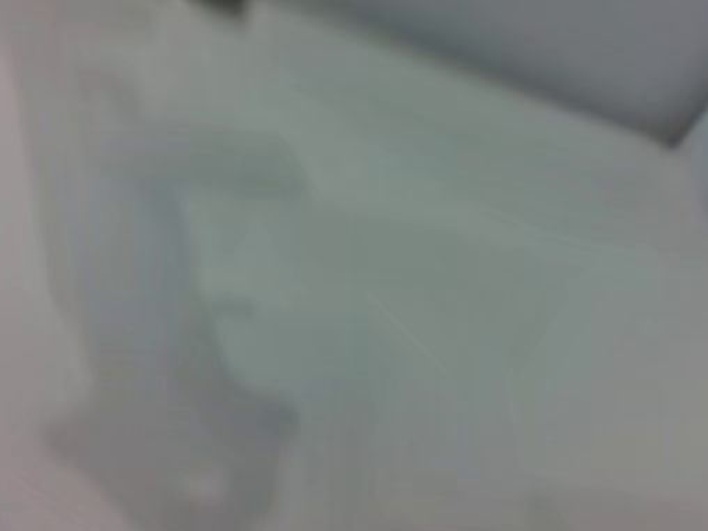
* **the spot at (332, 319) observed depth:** 14.0 inches
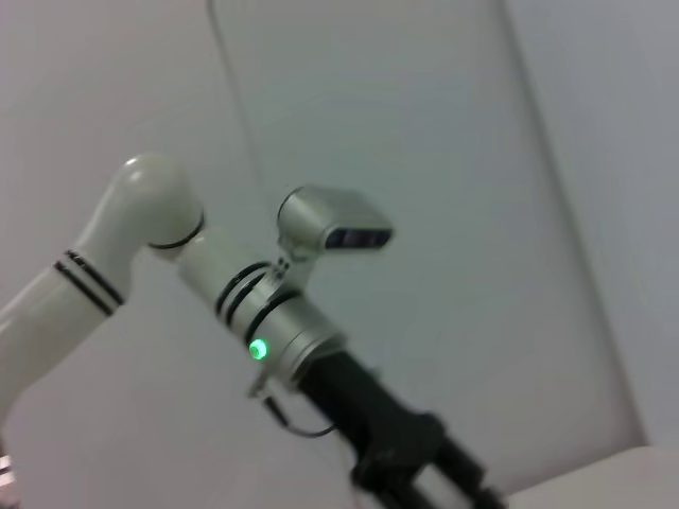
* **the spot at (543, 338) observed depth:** 35.0 inches
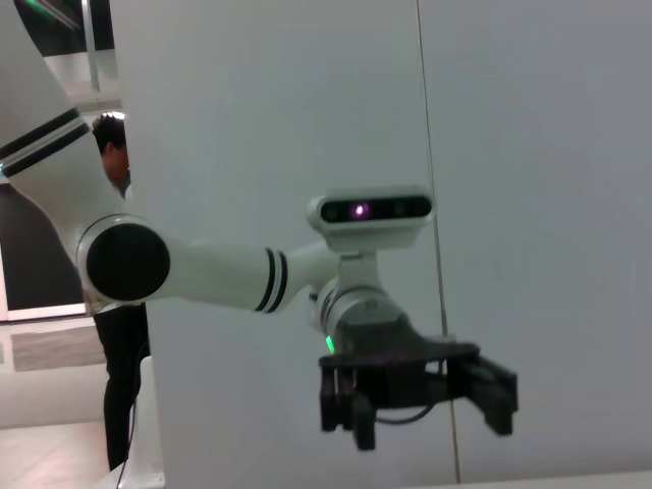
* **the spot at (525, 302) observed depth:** 31.5 inches
